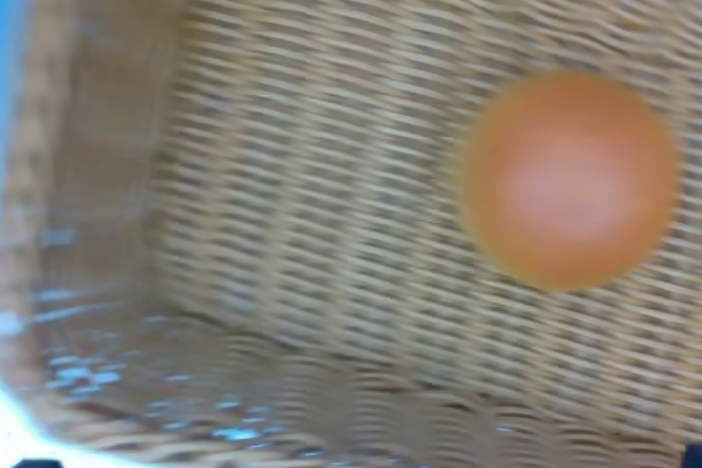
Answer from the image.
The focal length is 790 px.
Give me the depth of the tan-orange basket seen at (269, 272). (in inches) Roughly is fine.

11 inches from the camera.

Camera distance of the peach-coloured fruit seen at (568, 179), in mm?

It's roughly 232 millimeters from the lens.

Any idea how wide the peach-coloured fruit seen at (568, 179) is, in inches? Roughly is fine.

3 inches, roughly.

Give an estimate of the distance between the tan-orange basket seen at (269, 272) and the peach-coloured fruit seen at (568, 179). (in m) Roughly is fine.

Roughly 0.10 meters in a straight line.

